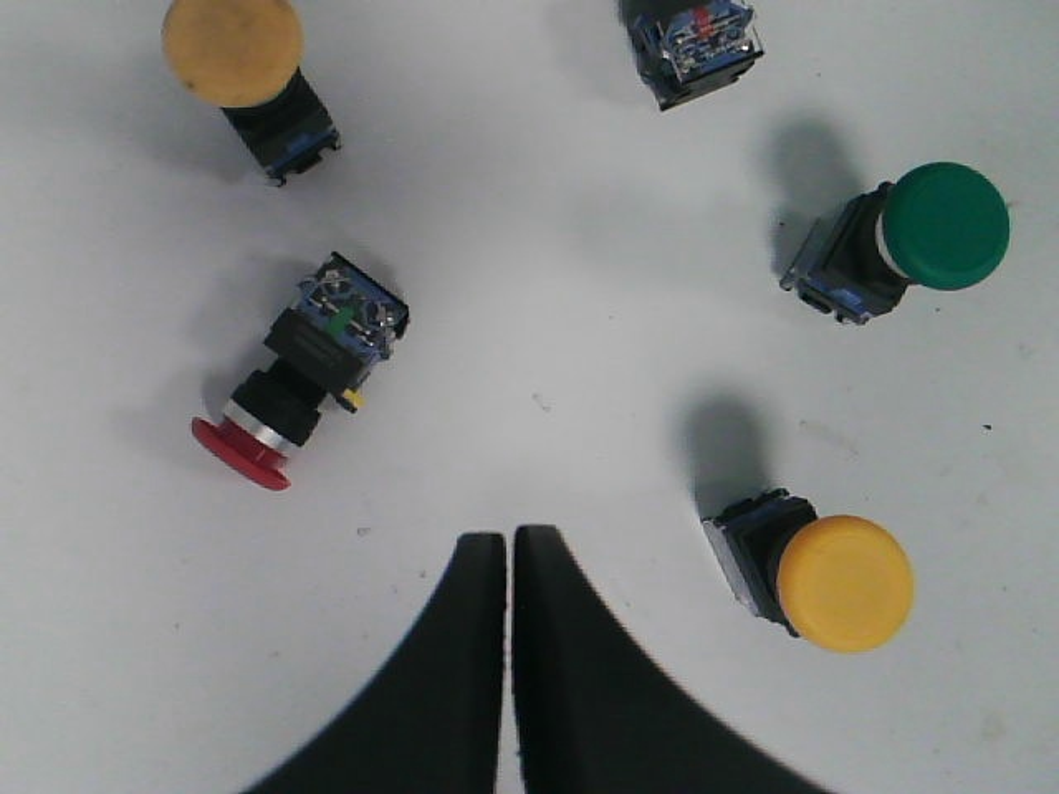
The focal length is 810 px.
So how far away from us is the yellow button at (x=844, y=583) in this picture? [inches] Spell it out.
Nine inches

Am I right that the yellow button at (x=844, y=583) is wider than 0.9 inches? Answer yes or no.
Yes

